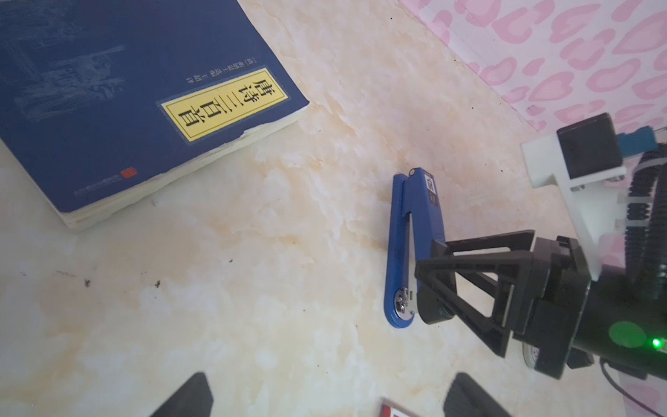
Report the depth value at the point at 268,153.
Options: 2.6 centimeters | 5.5 centimeters | 11.5 centimeters | 24.3 centimeters
24.3 centimeters
Distance from camera to the point at 277,116: does it exceed 35 centimeters?
Options: Yes | No
No
For the log: distance between the point at 200,241 and the point at 142,341?
Options: 2.9 centimeters | 4.3 centimeters | 2.0 centimeters | 6.4 centimeters
6.4 centimeters
The point at 277,116 from the point at 268,153, distance?
Options: 2.9 centimeters | 6.0 centimeters
2.9 centimeters
Work out how far the point at 484,138 is from the camera's viewpoint.
Options: 34.6 centimeters | 24.7 centimeters | 48.6 centimeters | 68.2 centimeters
48.6 centimeters
